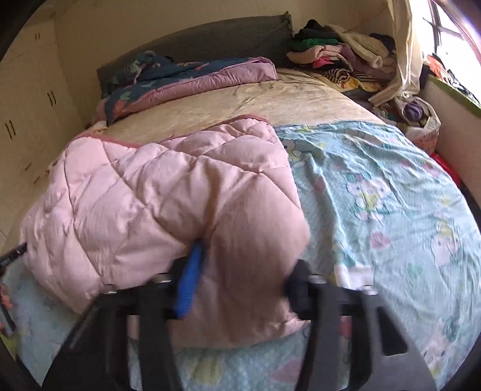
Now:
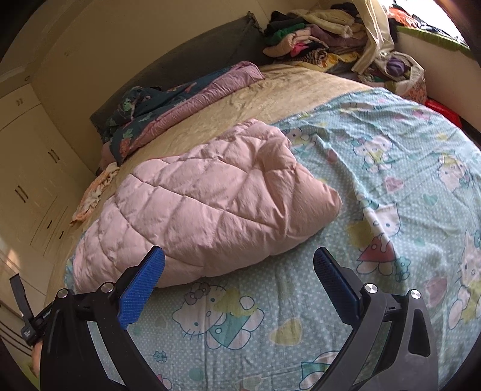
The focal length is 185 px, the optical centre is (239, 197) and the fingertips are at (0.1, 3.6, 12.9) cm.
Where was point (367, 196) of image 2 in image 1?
[345, 247]
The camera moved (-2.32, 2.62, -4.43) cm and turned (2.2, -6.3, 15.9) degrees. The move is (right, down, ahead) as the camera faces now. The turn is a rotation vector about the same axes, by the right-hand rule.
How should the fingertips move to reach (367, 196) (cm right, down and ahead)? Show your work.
Same point in image 1: (345, 247)
Lens distortion: too large to triangulate
Depth ≈ 20.1 cm
Right of the camera ≈ 16.9 cm
Down from the camera ≈ -0.2 cm
From the fingertips = (right, down, depth) − fingertips = (16.9, -0.2, 20.1) − (0.1, 3.6, 12.9) = (16.8, -3.8, 7.2) cm
Would the fingertips close on that exact spot? no
